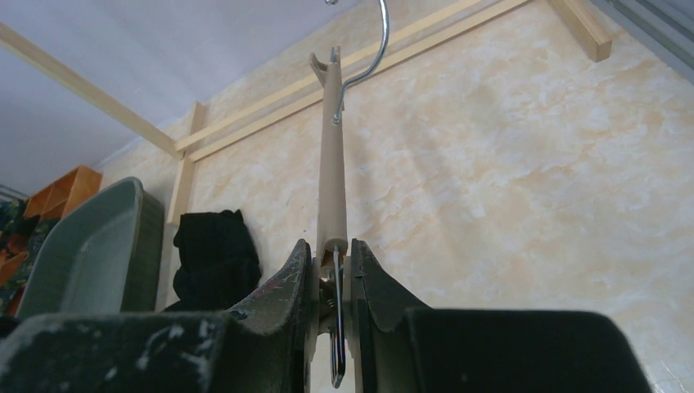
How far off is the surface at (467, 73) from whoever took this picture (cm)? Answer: 43.0
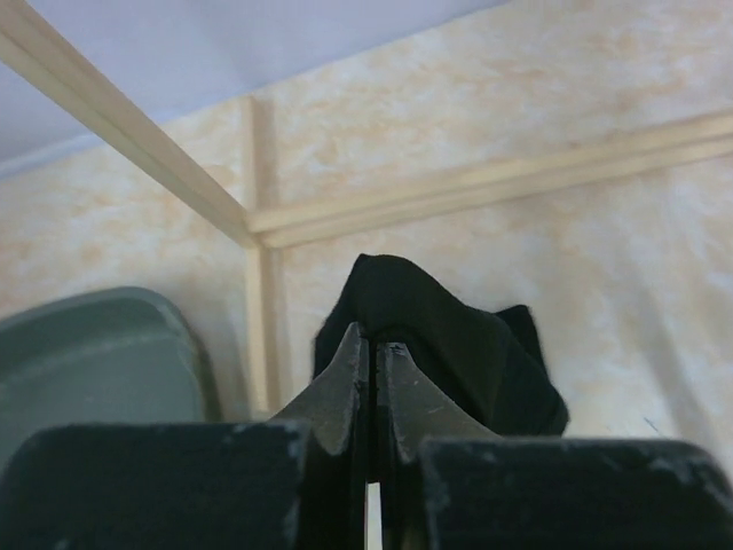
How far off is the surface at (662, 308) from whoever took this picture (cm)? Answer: 32.9
